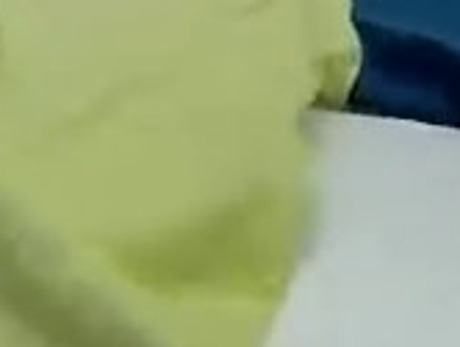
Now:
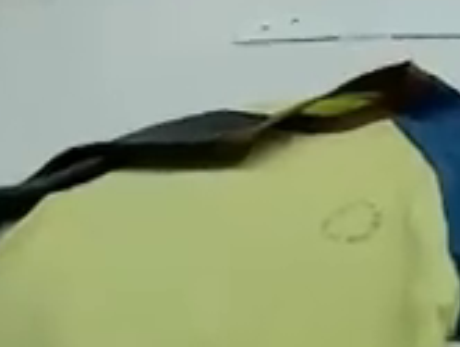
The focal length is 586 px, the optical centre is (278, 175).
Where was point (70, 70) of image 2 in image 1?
out of view
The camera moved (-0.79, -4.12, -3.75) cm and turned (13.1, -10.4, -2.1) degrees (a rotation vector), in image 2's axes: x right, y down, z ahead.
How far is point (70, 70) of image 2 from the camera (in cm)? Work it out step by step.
Match in image 1: out of view, so can't triangulate
Depth by eye ≈ 71.4 cm
